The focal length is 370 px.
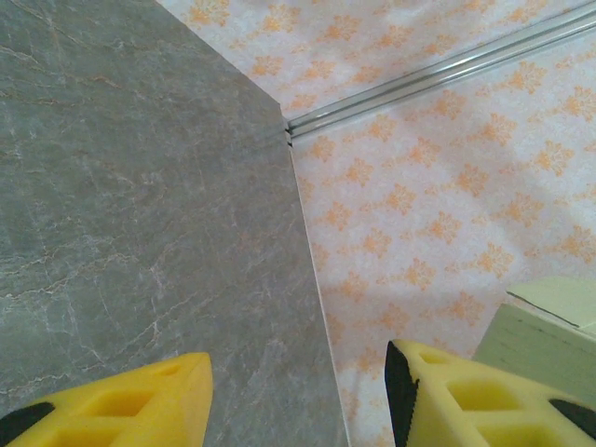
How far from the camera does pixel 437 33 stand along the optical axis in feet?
1.845

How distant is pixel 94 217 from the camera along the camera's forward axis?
0.263 metres

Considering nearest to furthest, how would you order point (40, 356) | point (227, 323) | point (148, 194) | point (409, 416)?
point (409, 416), point (40, 356), point (148, 194), point (227, 323)

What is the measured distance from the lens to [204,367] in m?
0.086

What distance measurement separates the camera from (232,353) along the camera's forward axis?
0.369m

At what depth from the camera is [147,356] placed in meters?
0.276

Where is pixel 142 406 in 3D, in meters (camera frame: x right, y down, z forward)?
(-0.029, 0.035, 0.070)

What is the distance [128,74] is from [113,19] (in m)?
0.051

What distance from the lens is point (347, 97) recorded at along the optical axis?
70.2 cm

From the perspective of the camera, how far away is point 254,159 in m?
0.524

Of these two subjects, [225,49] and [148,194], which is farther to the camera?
[225,49]

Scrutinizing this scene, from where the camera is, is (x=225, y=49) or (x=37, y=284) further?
(x=225, y=49)

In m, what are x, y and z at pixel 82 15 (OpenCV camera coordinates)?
(-0.173, -0.172, 0.298)

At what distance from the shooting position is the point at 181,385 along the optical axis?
7.2 cm

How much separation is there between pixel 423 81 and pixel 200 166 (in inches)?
18.22

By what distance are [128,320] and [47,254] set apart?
0.074 metres

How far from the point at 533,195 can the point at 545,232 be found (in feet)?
0.203

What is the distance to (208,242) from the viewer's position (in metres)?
0.378

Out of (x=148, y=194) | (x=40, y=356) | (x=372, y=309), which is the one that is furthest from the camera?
(x=372, y=309)

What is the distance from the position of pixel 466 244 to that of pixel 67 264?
584 mm

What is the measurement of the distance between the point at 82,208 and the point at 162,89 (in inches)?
6.74

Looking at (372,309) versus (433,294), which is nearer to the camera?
(433,294)

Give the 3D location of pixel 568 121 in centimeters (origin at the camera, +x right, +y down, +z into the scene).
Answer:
(43.4, -16.2, 57.2)
